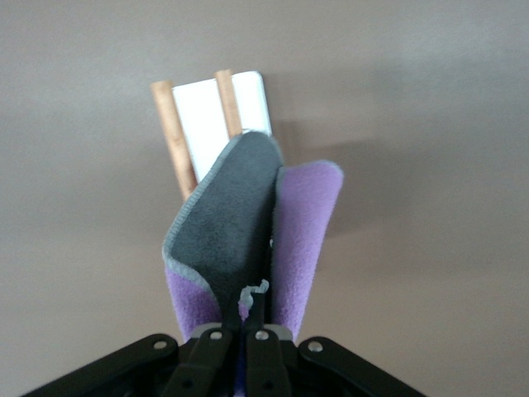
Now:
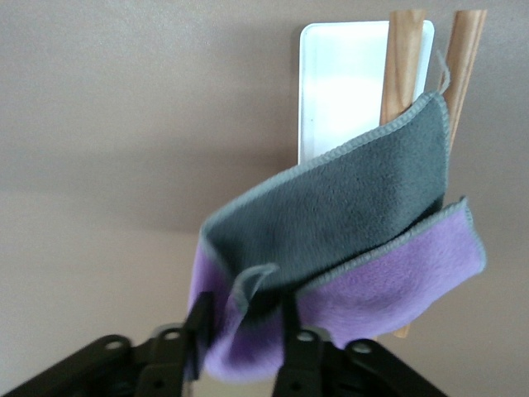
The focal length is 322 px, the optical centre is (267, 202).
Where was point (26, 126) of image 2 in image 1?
out of view
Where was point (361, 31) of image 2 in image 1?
[207, 86]
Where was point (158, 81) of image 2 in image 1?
[75, 144]
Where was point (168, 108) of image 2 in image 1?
[86, 162]
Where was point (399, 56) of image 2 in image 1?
[160, 109]
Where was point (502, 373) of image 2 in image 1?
[441, 359]
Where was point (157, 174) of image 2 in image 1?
[89, 212]
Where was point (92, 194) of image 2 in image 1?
[45, 235]
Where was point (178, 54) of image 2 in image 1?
[85, 122]
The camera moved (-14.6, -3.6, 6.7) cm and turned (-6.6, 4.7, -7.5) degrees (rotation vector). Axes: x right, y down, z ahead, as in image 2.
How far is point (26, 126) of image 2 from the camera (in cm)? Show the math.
In image 1: out of view, so can't triangulate
Estimated depth ≈ 28.6 cm
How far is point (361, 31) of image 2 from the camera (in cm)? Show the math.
In image 1: (207, 86)
Lens distortion: small
Corrected for the turn = (207, 86) rotated by (6.6, -4.7, 7.5) degrees = (195, 30)
Parallax in x = 195 - 361 = -166 px
Pixels from centre = 195 - 267 = -72 px
Depth = (focal length × move right - pixels from centre × move ahead) / parallax = (322 × (-14.6) - (-72) × 6.7) / (-166) = (-4701.2 - (-482.4)) / (-166) = -4218.8 / (-166) = 25.4 cm
